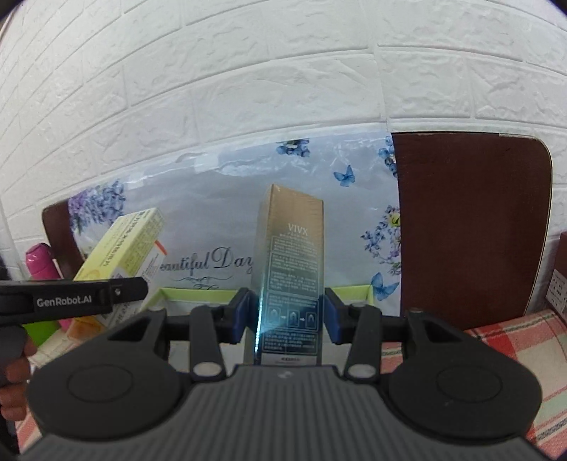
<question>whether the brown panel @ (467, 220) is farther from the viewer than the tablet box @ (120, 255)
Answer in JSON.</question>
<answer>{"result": true}</answer>
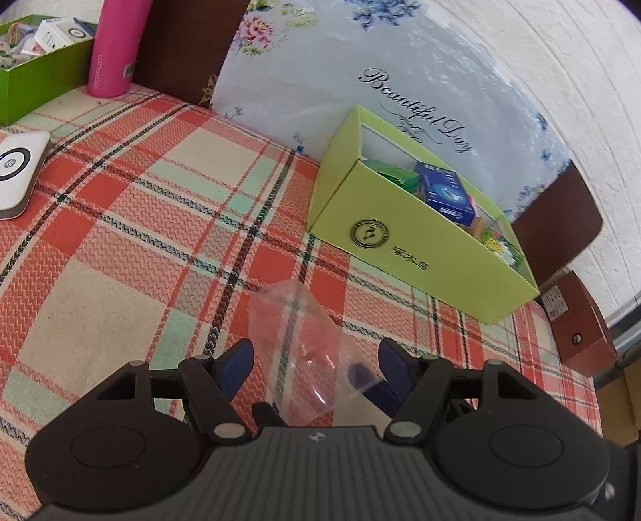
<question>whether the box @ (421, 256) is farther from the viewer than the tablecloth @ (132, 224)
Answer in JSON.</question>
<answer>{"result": true}</answer>
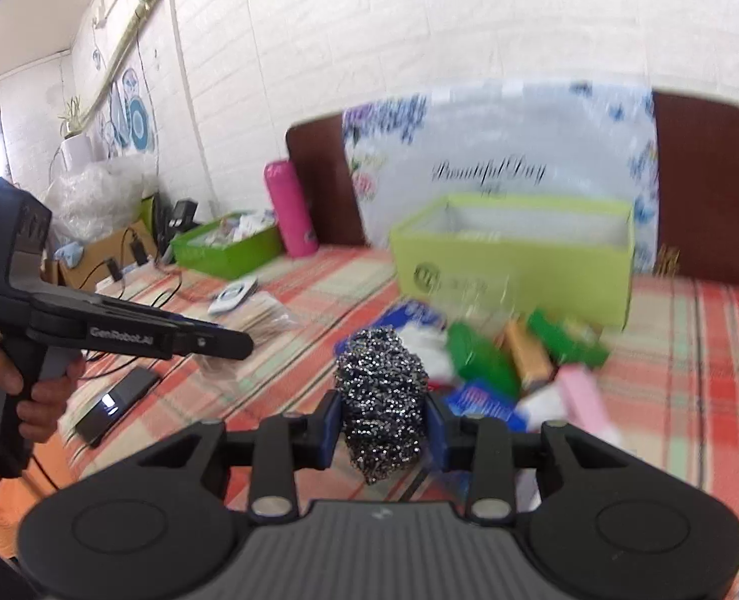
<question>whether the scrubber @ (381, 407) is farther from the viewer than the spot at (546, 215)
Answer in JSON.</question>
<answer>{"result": false}</answer>
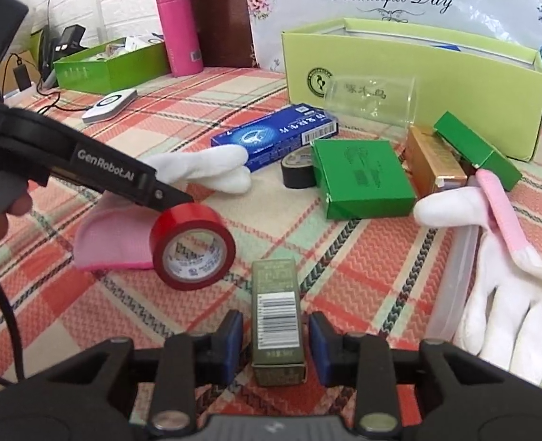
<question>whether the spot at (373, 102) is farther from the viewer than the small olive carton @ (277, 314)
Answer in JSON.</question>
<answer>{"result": true}</answer>
